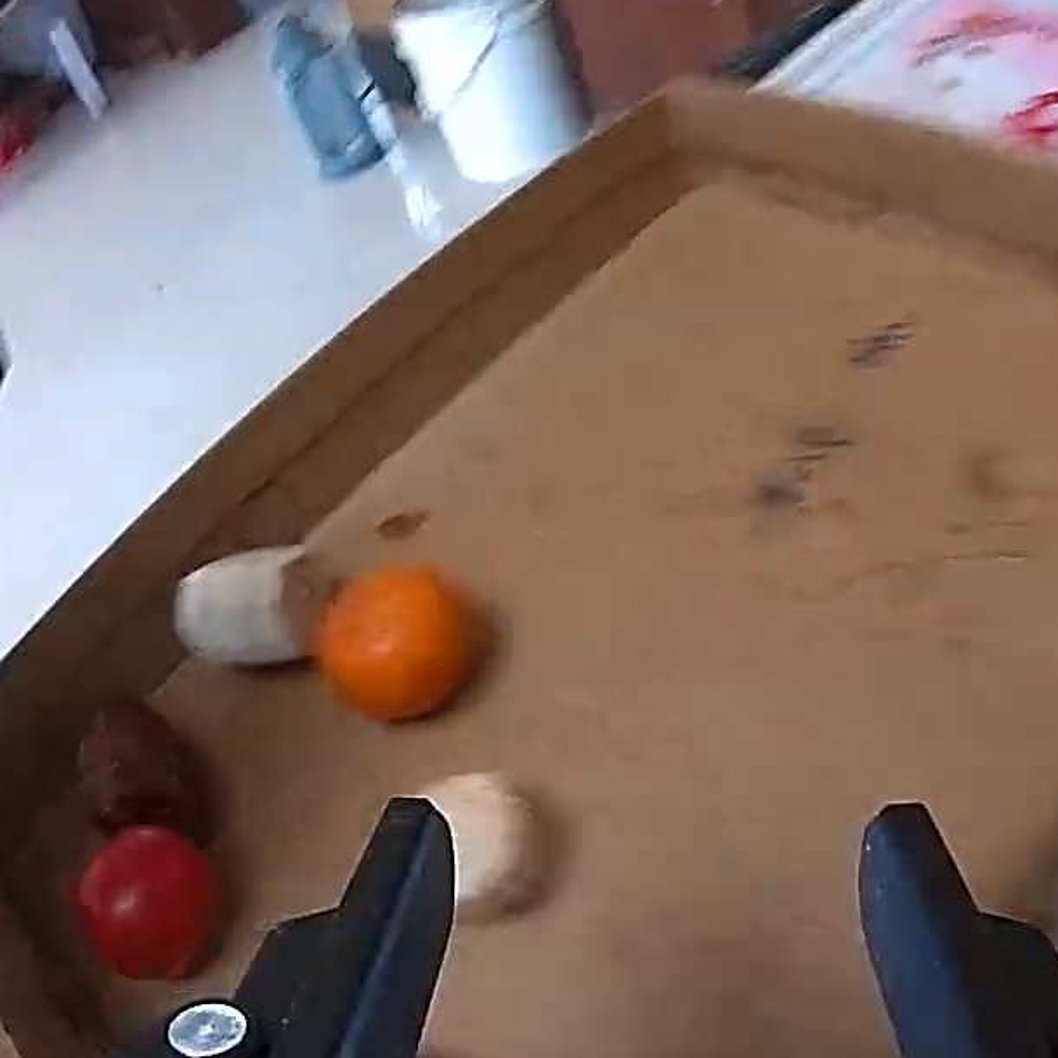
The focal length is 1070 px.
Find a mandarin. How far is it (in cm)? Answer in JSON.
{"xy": [403, 640], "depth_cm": 21.1}
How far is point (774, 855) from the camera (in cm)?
18.5
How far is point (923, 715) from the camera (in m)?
0.196
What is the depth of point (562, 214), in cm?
30.4
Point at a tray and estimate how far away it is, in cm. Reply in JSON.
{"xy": [946, 186], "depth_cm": 27.0}
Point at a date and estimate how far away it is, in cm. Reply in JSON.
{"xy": [139, 758], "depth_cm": 21.0}
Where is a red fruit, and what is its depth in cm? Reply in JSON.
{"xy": [148, 901], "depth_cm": 18.5}
